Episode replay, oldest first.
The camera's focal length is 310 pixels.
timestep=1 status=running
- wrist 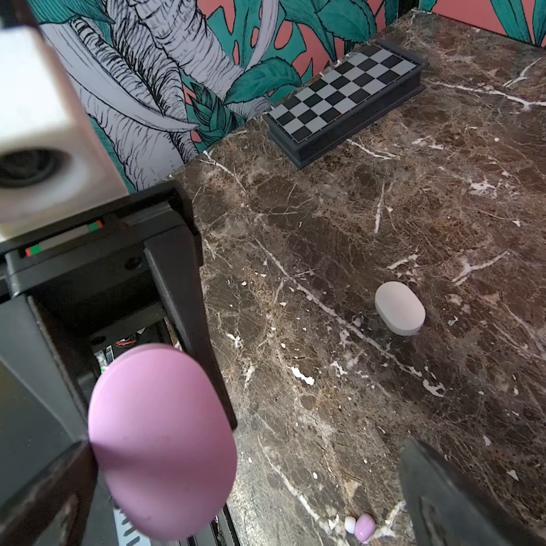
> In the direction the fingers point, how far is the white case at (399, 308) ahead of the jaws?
231 millimeters.
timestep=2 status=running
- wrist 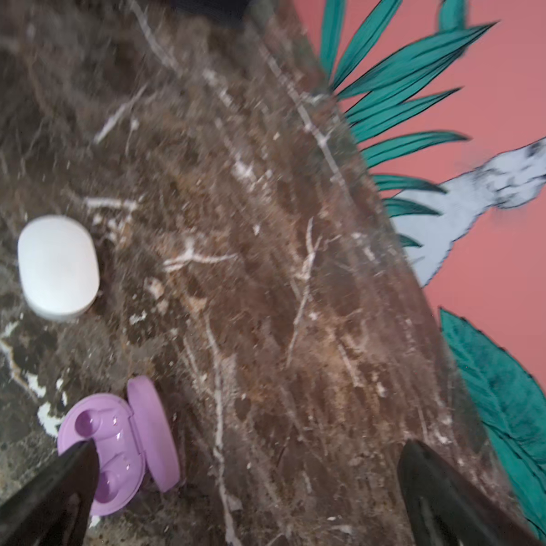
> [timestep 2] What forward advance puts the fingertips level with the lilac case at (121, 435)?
63 millimeters.
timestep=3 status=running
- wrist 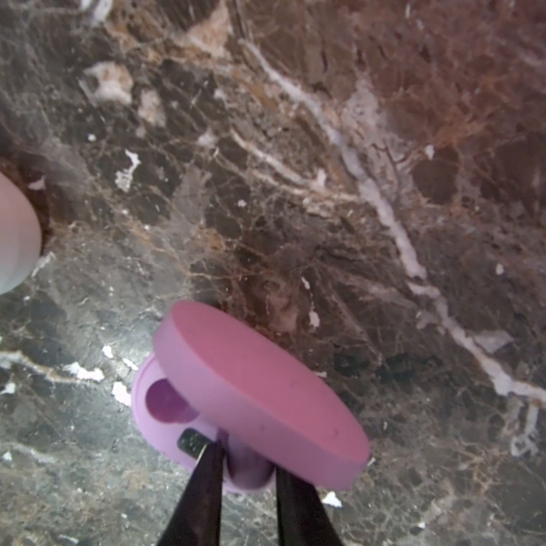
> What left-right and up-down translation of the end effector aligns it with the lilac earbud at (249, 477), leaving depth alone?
Right: 2 millimeters; down: 2 millimeters.
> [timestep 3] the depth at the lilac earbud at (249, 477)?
91 millimeters.
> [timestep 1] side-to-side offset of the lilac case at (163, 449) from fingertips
Left: 25 millimeters.
